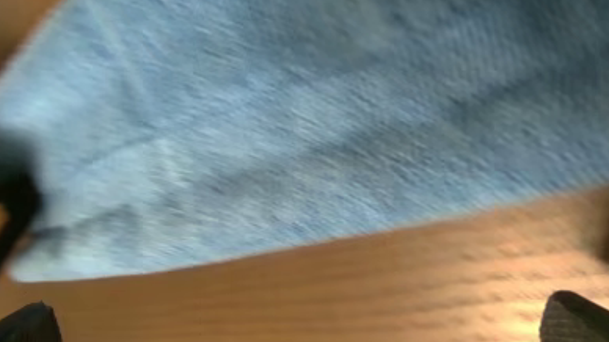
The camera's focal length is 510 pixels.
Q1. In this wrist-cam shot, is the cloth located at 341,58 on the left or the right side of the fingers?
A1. right

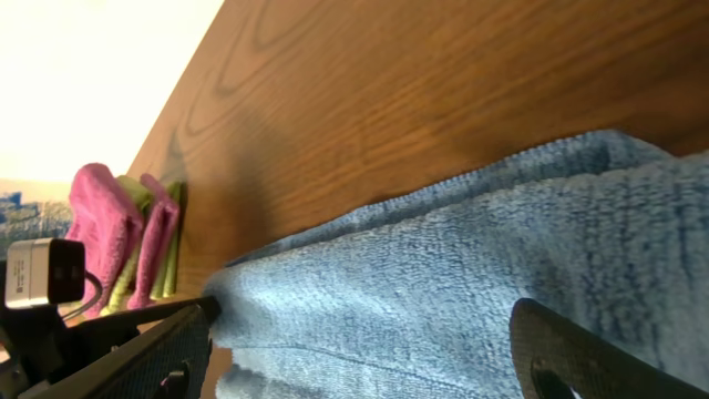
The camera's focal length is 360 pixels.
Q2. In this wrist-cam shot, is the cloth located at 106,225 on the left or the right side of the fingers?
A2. left

